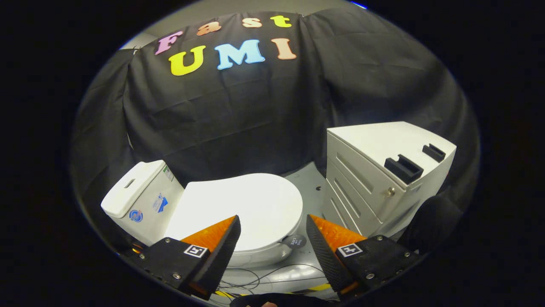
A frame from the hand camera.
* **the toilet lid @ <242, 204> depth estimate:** 0.393 meters
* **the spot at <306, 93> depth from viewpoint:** 1.032 meters
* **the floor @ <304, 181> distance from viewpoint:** 1.089 meters
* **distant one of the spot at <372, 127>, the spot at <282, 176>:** the spot at <282, 176>
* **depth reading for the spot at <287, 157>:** 1.205 meters
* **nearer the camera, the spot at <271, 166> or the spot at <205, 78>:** the spot at <205, 78>
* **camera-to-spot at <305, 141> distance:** 1.204 meters
